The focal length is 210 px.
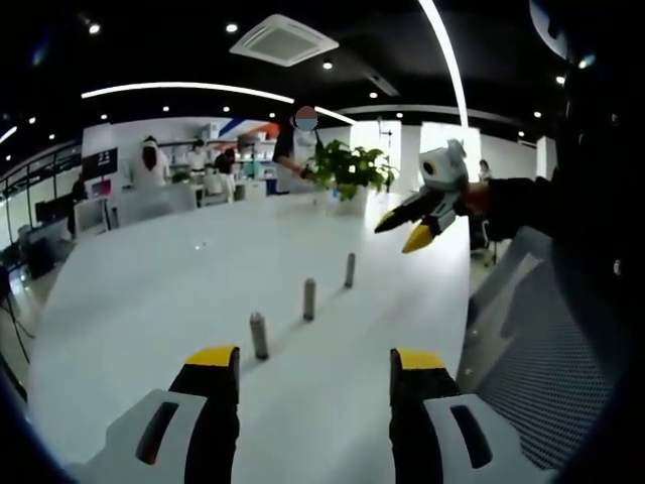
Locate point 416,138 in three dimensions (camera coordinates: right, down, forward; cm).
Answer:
(220.6, -252.9, 403.8)

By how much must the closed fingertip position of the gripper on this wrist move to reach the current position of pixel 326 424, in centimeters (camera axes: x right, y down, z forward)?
(0.2, 8.9, 2.1)

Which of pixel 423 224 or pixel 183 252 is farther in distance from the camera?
pixel 183 252

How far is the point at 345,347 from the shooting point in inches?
8.97

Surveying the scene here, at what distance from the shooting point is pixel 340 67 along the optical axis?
9.108 feet

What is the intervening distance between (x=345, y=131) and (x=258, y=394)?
600.0 centimetres

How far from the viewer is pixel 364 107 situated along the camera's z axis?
13.500 feet

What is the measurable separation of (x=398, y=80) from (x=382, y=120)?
60.18 inches

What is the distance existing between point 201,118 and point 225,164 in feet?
5.776

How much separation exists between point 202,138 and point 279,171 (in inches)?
147.99

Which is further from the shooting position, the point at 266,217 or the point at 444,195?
the point at 266,217

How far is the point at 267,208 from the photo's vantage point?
102.4 centimetres

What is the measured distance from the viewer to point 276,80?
320.4 cm

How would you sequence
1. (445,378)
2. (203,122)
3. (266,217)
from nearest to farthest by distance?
(445,378)
(266,217)
(203,122)

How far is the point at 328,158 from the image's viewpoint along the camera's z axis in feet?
2.861

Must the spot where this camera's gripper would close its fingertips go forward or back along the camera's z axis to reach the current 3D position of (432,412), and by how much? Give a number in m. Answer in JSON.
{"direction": "back", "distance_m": 0.067}

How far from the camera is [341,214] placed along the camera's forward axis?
36.32 inches

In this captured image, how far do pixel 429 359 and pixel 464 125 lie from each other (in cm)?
509.5

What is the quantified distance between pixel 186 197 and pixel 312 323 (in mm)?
1125

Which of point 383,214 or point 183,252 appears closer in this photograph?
point 183,252

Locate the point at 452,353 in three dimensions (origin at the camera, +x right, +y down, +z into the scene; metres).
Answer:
(0.163, 0.128, 0.205)

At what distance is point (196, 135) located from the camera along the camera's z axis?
3764 mm

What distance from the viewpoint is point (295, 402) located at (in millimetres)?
157

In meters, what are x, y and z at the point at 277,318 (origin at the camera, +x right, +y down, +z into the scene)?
(-0.057, 0.091, 0.272)

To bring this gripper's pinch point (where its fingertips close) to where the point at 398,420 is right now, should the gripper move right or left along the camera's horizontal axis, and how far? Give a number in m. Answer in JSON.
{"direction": "right", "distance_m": 0.028}

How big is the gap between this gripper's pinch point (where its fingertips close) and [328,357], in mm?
114

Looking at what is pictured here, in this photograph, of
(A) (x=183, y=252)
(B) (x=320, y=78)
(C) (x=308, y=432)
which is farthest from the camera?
(B) (x=320, y=78)
